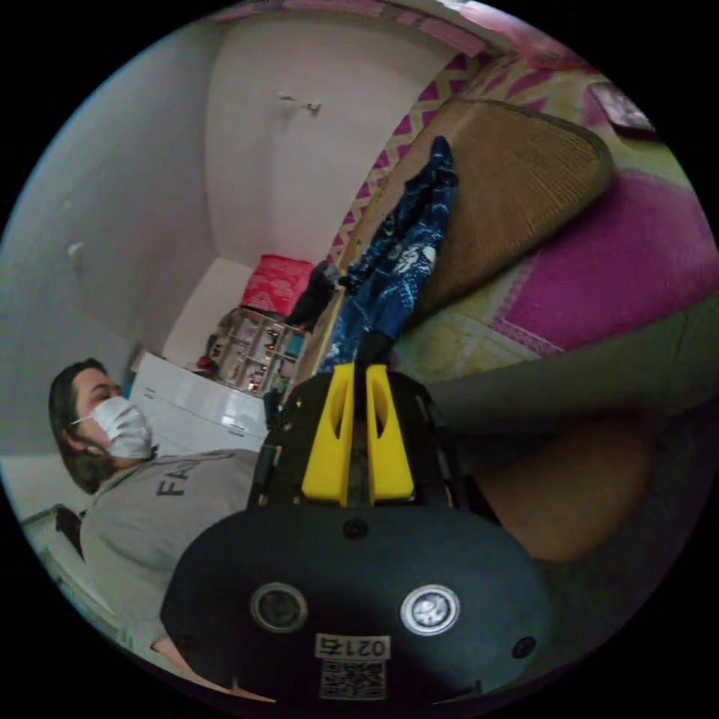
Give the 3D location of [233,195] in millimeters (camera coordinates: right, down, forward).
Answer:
(-1920, -2632, 2317)

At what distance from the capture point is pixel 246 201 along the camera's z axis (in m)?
2.433

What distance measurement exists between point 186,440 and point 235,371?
152.0 cm

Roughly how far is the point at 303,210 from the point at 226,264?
2.498 m

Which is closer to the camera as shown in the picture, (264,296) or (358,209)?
(358,209)

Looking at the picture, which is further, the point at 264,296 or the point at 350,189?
the point at 264,296

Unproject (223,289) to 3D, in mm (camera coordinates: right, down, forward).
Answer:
(-2804, -1588, 3779)

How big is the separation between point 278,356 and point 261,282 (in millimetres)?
1450

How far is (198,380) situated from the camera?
8.982ft

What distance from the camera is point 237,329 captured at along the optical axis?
3.650 metres

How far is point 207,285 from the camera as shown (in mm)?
3663

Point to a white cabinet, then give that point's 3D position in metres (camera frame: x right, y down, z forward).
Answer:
(195, 408), at (-2.475, 0.674, 2.660)

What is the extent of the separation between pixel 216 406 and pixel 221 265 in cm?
314.3

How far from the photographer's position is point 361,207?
232.6 cm

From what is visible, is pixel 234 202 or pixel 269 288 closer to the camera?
pixel 234 202

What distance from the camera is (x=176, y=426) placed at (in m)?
2.488

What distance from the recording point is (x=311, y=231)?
2.936 m

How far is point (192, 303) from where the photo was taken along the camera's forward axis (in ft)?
11.503
